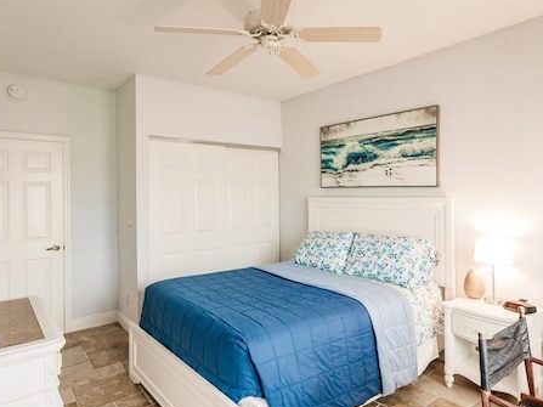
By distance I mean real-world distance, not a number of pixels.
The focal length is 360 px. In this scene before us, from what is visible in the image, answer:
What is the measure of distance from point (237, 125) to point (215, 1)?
2.04m

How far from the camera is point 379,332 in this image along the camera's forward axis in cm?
236

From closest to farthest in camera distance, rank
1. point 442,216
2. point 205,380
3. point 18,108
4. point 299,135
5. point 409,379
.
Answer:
point 205,380 < point 409,379 < point 442,216 < point 18,108 < point 299,135

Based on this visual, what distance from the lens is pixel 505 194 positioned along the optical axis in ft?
8.77

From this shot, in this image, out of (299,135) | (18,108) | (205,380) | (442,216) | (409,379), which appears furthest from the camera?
(299,135)

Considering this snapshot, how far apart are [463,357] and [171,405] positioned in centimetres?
208

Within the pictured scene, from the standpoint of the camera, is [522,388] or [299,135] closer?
[522,388]

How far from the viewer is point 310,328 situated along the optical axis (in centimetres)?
210

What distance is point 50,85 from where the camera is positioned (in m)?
3.71

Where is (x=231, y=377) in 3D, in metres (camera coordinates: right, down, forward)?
(-0.20, 0.88, 1.87)

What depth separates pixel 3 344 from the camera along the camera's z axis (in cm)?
173

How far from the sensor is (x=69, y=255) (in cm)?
385

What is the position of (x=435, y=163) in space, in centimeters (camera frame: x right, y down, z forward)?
(140, -34, 308)

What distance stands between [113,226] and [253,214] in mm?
1586

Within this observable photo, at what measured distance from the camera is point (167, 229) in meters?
3.81

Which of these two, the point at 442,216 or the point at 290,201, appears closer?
the point at 442,216

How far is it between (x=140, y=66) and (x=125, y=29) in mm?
720

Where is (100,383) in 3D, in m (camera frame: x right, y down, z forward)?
(-1.30, 1.37, 2.84)

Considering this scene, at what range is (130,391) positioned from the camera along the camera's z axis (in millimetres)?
2709

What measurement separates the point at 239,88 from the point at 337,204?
1662mm

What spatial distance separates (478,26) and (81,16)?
275 centimetres

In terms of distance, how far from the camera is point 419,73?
10.4 feet

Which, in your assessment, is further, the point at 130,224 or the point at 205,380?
the point at 130,224
